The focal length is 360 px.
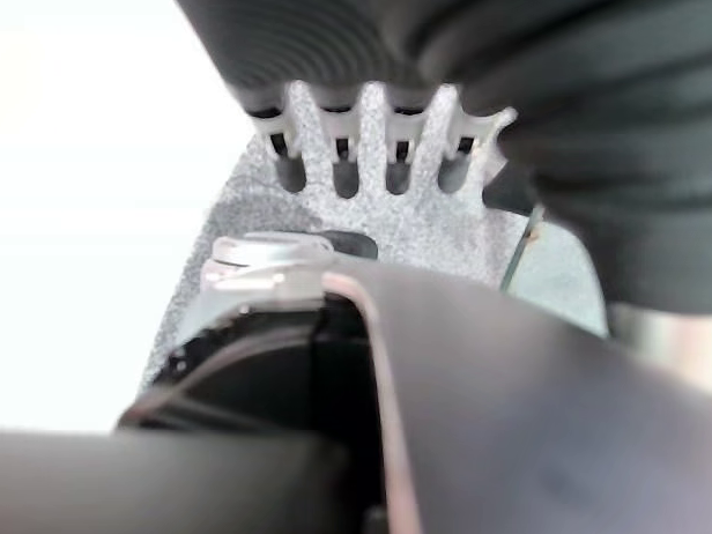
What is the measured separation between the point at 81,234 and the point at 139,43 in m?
0.323

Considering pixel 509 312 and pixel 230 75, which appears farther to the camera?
pixel 509 312

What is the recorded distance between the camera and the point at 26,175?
1.950ft

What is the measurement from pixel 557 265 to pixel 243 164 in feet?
2.117

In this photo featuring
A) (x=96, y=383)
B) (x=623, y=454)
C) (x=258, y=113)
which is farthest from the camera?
(x=96, y=383)

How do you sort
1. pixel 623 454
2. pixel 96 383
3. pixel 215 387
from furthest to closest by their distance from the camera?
pixel 96 383 > pixel 215 387 > pixel 623 454

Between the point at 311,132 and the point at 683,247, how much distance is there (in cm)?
65.1

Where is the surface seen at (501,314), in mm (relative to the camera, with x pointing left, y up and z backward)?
(-38, -13, -93)

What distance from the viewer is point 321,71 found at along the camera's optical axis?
2.76 inches

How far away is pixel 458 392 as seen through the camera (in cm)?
6.9

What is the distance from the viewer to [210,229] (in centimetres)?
63.8

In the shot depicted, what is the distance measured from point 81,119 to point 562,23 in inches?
29.85

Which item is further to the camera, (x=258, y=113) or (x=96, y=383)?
(x=96, y=383)

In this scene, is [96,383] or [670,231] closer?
[670,231]

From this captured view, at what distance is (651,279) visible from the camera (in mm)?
76

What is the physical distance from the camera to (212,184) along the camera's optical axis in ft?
2.088

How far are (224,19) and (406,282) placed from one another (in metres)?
0.077

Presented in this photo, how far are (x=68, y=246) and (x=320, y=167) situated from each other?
0.434 meters

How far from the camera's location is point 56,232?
603mm

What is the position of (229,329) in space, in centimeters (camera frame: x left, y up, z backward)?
(3.8, -1.9, -10.9)

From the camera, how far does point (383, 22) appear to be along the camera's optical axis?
52 mm

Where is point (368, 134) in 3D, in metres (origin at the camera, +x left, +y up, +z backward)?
(-0.022, 0.240, -0.676)

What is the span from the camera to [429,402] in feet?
0.219
